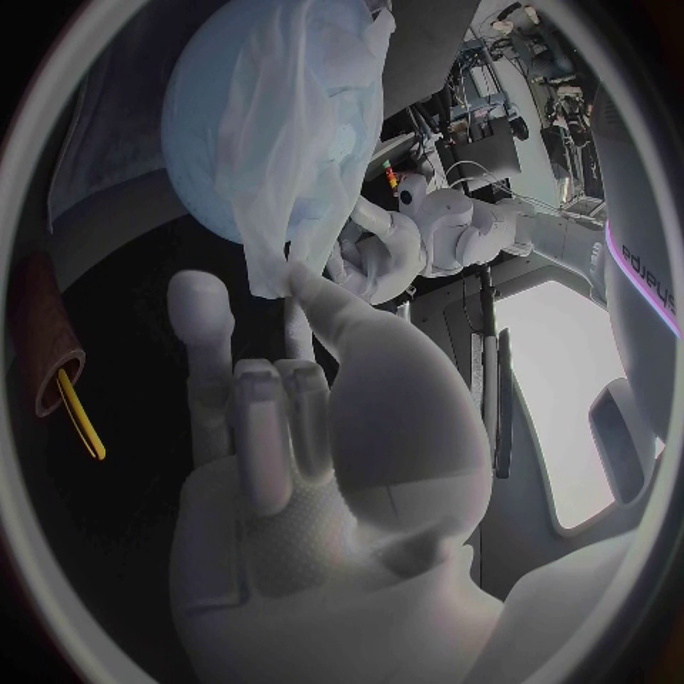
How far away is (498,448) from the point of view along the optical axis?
1.267ft

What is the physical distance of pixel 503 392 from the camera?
0.43 m

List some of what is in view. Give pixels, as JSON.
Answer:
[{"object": "yellow handle", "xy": [79, 416]}, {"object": "balloon", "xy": [215, 128]}]

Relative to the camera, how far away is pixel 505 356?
1.481ft
